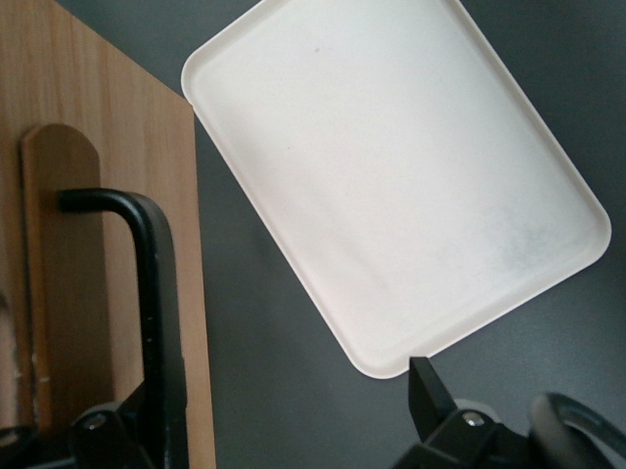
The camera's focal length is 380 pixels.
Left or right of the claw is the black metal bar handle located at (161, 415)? left
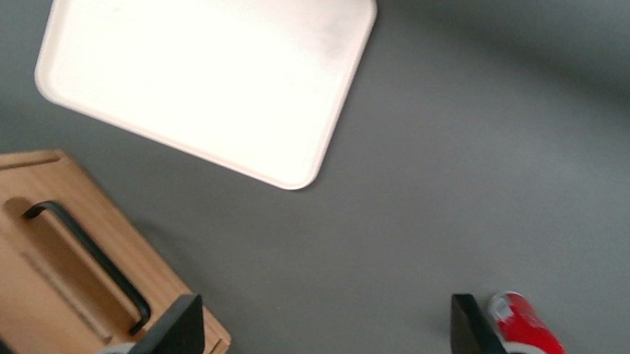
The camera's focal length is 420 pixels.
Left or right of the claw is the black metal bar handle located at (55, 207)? left
